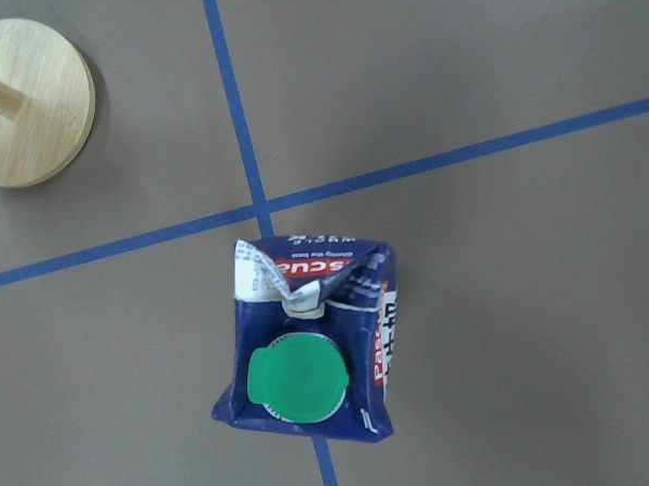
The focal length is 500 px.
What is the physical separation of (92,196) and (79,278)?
0.064 m

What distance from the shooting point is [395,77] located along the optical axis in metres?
0.379

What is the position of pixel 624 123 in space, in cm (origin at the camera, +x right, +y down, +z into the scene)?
(22.0, -8.7, 36.9)

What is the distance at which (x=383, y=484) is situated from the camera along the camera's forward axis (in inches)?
14.37

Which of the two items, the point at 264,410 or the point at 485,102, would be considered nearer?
the point at 264,410

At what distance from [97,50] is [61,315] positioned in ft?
0.682

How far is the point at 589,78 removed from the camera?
1.220 feet

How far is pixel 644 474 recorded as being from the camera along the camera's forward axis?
35.6 centimetres

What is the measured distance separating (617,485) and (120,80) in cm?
47.6

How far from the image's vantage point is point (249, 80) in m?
0.384

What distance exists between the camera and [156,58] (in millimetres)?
389

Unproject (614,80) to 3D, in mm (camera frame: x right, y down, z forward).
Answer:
(214, -120, 371)

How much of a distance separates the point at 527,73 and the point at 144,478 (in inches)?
16.39

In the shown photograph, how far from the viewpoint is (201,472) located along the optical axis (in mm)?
372

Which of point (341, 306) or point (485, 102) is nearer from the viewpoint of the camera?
point (341, 306)

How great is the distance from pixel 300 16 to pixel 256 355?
0.974ft

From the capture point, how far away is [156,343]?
14.90 inches

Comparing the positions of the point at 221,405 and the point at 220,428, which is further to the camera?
the point at 220,428

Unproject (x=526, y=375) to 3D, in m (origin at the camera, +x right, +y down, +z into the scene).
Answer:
(0.146, 0.096, 0.364)

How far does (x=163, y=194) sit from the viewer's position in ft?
1.257

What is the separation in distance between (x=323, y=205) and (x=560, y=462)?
0.254m
